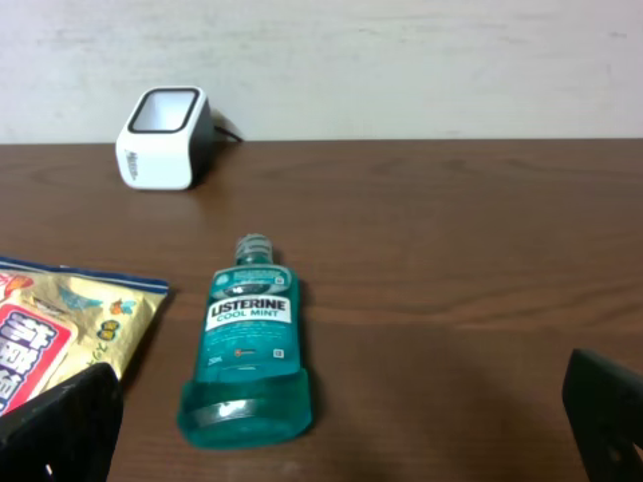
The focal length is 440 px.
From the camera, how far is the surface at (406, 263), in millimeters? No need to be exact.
384
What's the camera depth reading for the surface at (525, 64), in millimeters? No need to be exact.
532
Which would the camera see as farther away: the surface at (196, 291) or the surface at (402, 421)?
surface at (196, 291)
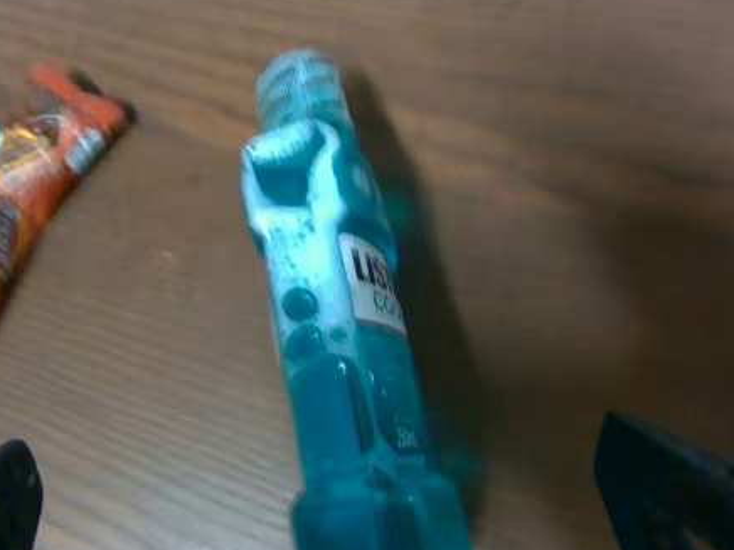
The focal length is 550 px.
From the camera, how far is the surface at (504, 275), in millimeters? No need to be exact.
205
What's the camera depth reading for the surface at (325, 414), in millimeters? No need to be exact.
125
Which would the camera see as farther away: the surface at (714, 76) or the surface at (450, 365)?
surface at (714, 76)
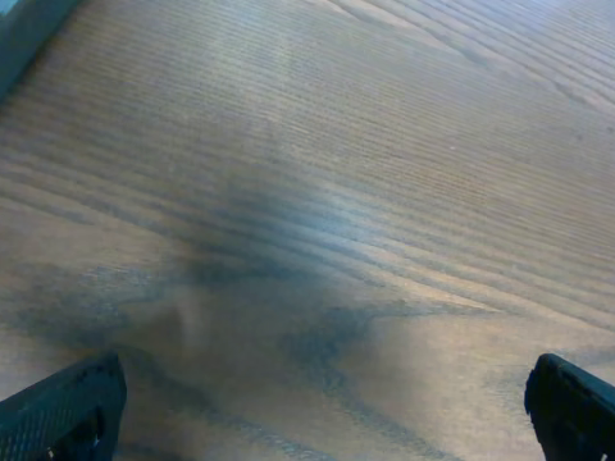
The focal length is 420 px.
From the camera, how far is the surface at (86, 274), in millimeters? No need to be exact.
169
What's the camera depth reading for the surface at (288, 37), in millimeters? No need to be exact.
246
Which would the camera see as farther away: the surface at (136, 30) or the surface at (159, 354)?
surface at (136, 30)
